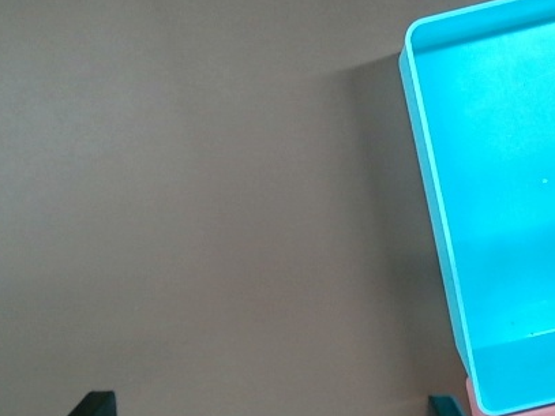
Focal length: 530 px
Q1. How far apart, point to point, are the blue bin seen at [554, 157] and the spot at [322, 77]? A rough figure will do. Answer in a sentence.
A1. The spot at [322, 77] lies at a distance from the blue bin seen at [554, 157] of about 231 millimeters.

Q2. Find the real distance, not the image one, between the spot at [90, 317] and the spot at [142, 258]. A rough figure will do. Answer in a sentence.
A2. distance from the spot at [90, 317] to the spot at [142, 258] is roughly 82 millimeters

Q3. Can you tell how far the blue bin seen at [554, 157] is from the camera? A rough figure will do. Answer in a sentence.
A3. Measured from the camera, the blue bin seen at [554, 157] is 481 millimeters away.

Q4. More than 200 millimeters between the camera and the spot at [322, 77]?
A4. yes

Q5. How far is the spot at [90, 317] from where the picture was taken? A rough figure will do. Answer in a sentence.
A5. From the viewpoint of this photo, the spot at [90, 317] is 538 millimeters away.

Q6. Say the depth of the spot at [142, 258]. A rough figure will do. Answer in a sentence.
A6. From the viewpoint of this photo, the spot at [142, 258] is 524 millimeters away.

Q7. Camera-to-spot at [78, 247] range? A rough figure will do. Answer in a sentence.
A7. Looking through the camera, the spot at [78, 247] is about 527 millimeters away.

Q8. What's the depth of the spot at [89, 253] in this frame? A rough figure will do. Answer in a sentence.
A8. Relative to the camera, the spot at [89, 253] sits at a depth of 527 millimeters.

